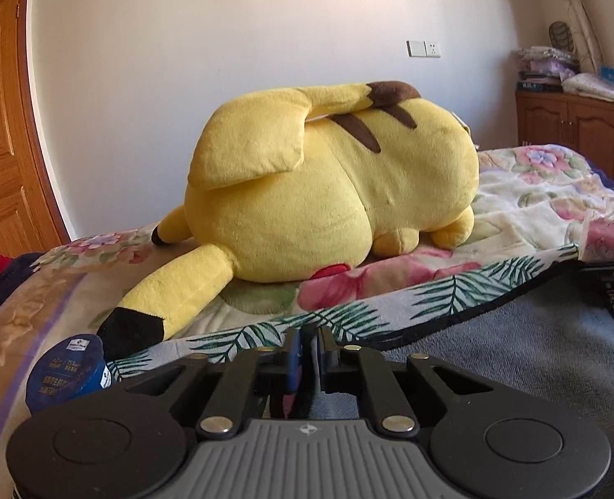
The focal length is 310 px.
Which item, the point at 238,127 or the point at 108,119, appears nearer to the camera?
the point at 238,127

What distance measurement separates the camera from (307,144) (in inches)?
12.64

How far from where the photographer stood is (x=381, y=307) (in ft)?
0.818

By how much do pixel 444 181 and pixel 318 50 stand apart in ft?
3.654

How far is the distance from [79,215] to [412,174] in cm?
160.4

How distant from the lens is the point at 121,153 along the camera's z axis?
1190 millimetres

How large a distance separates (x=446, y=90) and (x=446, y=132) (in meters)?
1.220

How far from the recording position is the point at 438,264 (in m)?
0.330

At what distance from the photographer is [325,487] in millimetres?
41

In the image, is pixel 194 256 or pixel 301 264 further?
pixel 301 264

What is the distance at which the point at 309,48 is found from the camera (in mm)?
1120

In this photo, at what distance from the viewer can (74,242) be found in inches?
21.46

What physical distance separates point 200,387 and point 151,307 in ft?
0.662

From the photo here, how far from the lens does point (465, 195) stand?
13.81 inches

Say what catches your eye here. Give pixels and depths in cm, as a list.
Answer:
- bed [534, 208]: 41.4 cm
- towel [514, 349]: 16.7 cm

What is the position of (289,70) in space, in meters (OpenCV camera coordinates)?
(-0.075, -0.763, 1.154)

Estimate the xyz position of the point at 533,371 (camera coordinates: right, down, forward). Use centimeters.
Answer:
(14.4, 7.6, 14.5)

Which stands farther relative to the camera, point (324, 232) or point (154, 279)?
point (324, 232)
